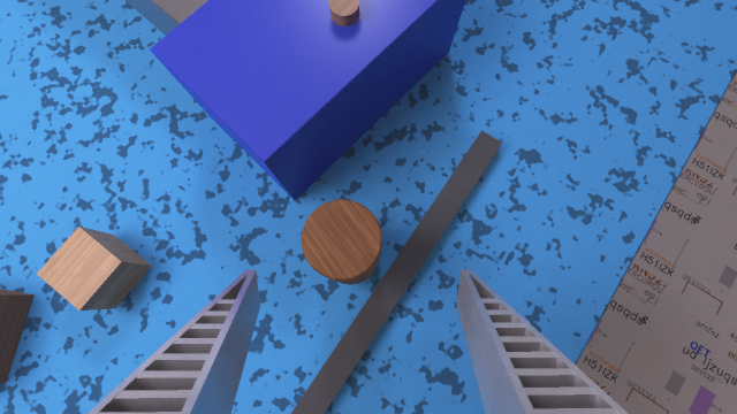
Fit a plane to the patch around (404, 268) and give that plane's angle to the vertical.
90 degrees
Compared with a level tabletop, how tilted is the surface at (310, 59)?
0 degrees
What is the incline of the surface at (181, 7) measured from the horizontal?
0 degrees
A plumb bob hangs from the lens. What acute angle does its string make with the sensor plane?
78 degrees
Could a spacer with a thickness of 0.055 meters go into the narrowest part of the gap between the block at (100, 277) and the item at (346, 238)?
yep
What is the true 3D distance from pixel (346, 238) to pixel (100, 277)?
0.141 meters
